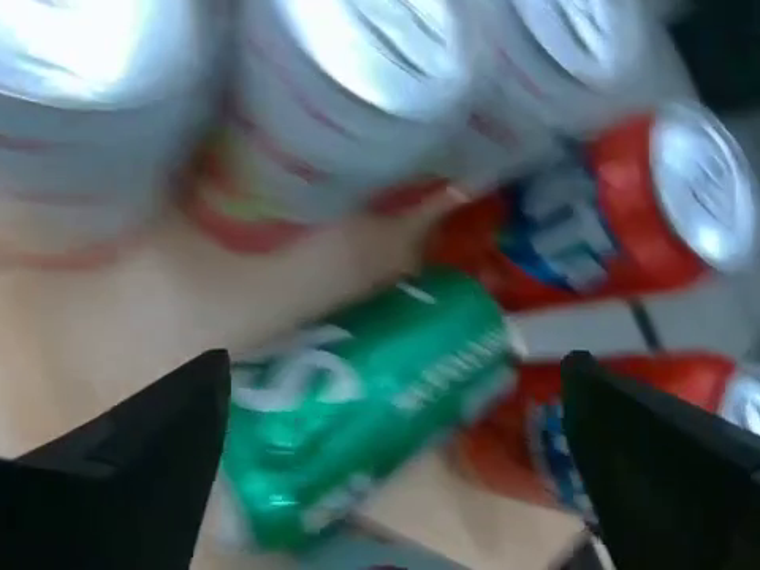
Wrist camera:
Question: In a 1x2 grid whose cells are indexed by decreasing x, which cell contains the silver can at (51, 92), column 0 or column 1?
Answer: column 1

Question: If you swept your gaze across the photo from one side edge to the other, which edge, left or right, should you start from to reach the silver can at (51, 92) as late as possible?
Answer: right

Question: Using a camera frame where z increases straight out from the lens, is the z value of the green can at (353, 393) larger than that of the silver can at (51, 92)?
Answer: yes

